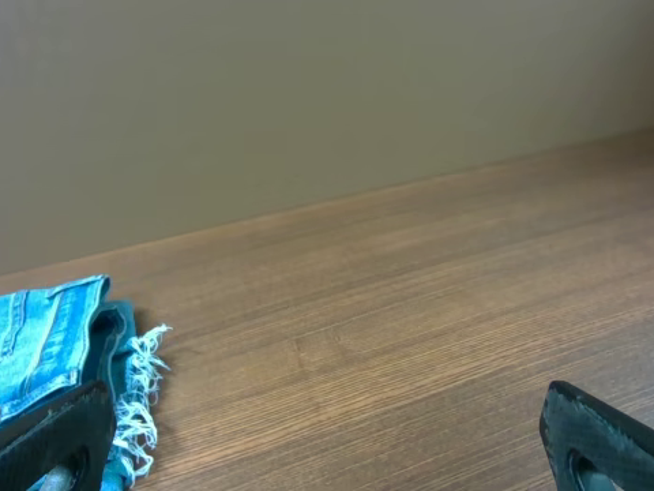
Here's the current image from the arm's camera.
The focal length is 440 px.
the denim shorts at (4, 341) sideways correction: Left: 0.258 m
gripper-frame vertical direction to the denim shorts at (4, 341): Down
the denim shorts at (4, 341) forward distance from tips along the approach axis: 0.205 m
